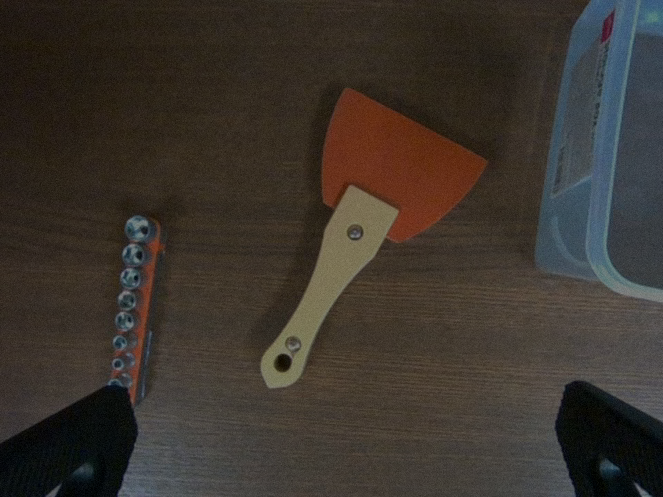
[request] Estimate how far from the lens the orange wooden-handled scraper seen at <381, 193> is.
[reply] About 10.6 inches
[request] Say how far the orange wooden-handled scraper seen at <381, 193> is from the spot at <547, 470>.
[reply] About 7.6 inches
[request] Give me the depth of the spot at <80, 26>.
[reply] About 12.2 inches
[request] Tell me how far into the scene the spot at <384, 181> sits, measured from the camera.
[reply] About 10.6 inches
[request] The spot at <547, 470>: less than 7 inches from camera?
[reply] No
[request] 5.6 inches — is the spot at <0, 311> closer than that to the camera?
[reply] No
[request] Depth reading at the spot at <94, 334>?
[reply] About 11.5 inches
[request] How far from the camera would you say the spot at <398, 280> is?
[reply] About 10.9 inches
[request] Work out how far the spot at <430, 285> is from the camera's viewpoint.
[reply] About 10.9 inches
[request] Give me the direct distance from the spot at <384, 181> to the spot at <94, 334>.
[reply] About 8.2 inches
